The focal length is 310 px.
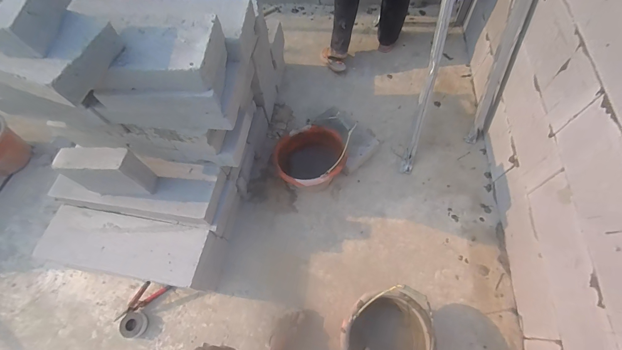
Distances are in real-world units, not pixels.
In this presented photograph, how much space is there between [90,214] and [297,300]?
2.779 ft

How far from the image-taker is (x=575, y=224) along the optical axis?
882 mm

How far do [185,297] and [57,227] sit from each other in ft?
1.736

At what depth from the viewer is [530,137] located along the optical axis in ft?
3.667

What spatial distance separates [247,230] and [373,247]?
1.734ft

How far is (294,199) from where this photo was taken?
136.6cm

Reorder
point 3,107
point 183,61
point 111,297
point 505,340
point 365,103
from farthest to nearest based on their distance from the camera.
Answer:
point 365,103 > point 111,297 > point 505,340 > point 3,107 > point 183,61

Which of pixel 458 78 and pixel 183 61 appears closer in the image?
pixel 183 61

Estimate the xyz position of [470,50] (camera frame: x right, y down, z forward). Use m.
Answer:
(0.935, -0.732, 1.808)

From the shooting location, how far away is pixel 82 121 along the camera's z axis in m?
1.000

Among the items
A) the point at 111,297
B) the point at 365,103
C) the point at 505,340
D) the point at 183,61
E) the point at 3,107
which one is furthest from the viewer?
the point at 365,103

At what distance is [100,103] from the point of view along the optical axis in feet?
2.877

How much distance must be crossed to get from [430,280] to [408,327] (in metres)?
0.231

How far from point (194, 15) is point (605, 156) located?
3.737ft

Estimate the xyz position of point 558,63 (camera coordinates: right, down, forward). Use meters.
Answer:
(0.800, -0.360, 0.995)

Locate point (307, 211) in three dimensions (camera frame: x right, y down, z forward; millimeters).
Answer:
(-17, 156, 1319)

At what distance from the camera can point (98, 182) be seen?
1.054 m

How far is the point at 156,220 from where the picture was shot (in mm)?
1116

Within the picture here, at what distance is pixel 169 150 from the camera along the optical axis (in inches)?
41.61

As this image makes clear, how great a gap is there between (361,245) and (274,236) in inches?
14.32

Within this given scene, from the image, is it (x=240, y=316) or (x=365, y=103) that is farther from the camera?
(x=365, y=103)

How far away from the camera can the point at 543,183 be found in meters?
1.036

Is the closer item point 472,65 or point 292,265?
point 292,265
